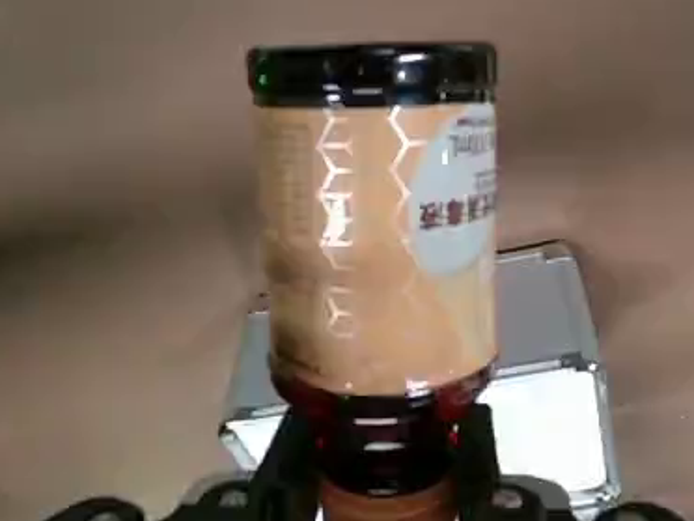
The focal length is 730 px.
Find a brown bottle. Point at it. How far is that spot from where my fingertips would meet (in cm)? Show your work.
Where the fingertips would meet: pixel (392, 439), depth ≈ 15.6 cm
Brown bottle: pixel (375, 133), depth ≈ 11.1 cm
Forward = object depth - fingertip depth = 11.1 - 15.6 = -4.5 cm
Right of the fingertips ≈ 0.0 cm
Down from the fingertips ≈ -6.1 cm
Straight-line distance = √(forward² + right² + down²) = √((-4.5)² + 0.0² + (-6.1)²) = 7.6 cm
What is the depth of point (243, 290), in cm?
55.3
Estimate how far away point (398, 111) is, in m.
0.110
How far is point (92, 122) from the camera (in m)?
0.458
